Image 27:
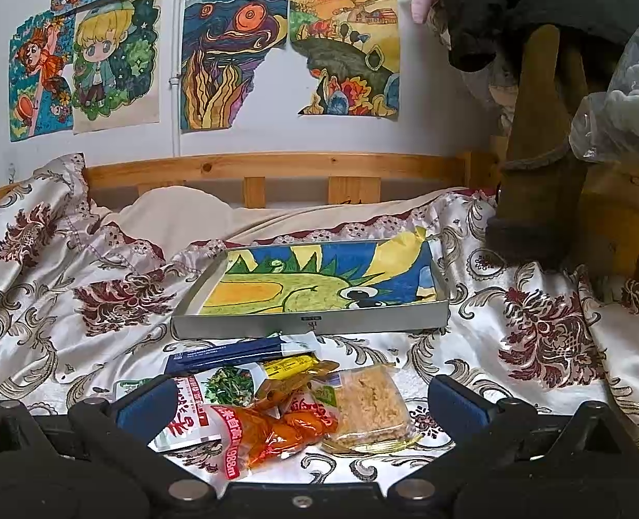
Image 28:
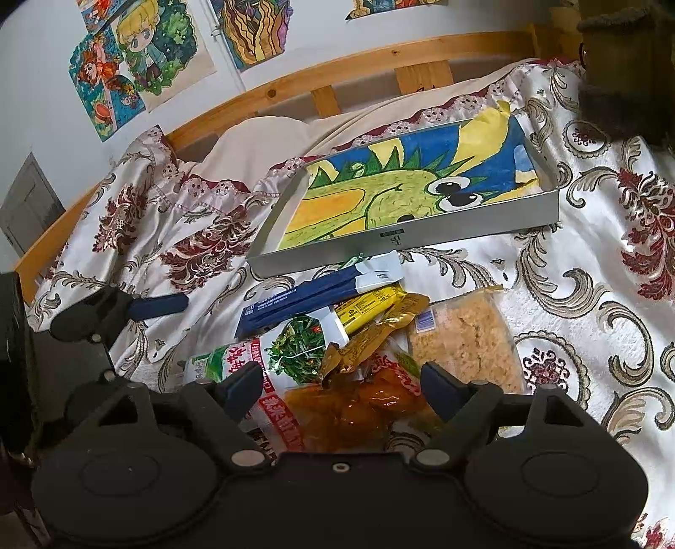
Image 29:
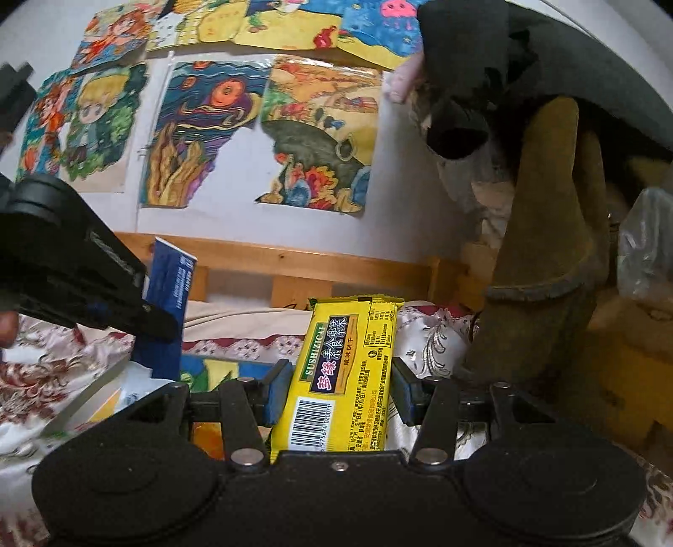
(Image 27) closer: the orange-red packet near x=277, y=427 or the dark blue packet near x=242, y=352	the orange-red packet
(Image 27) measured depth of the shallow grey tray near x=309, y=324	44.6 cm
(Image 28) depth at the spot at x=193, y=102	64.9 cm
